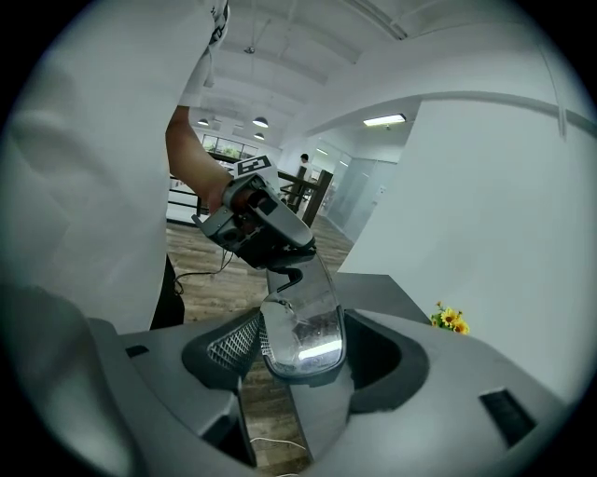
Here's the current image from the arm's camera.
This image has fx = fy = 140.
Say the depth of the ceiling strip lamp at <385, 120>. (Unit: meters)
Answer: 2.025 meters or so.
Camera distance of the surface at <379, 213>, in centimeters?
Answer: That's 96.8 centimeters.
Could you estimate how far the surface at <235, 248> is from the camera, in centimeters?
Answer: About 23.3 centimeters from the camera.
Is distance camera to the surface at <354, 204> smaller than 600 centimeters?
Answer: Yes
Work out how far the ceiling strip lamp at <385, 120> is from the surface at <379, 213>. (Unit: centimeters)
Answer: Roughly 260.0 centimeters in a straight line.
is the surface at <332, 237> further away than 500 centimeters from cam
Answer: No
